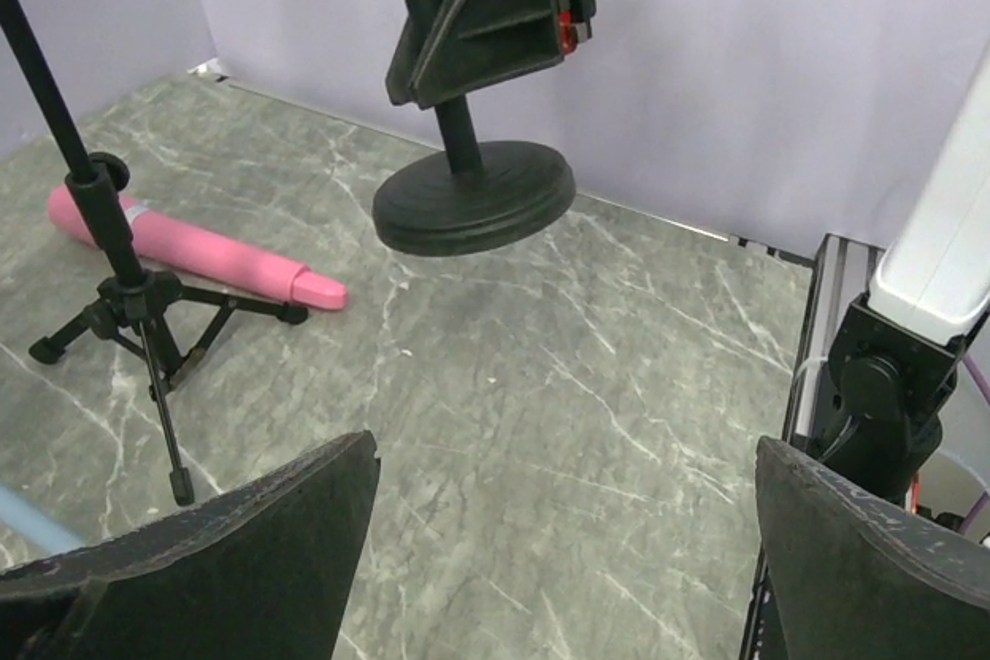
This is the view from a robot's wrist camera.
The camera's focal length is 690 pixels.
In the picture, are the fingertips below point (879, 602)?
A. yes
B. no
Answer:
B
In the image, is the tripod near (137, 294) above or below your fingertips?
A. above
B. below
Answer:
A
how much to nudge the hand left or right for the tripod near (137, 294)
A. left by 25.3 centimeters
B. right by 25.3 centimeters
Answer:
A
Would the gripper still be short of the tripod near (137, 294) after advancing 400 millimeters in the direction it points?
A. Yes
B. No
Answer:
B
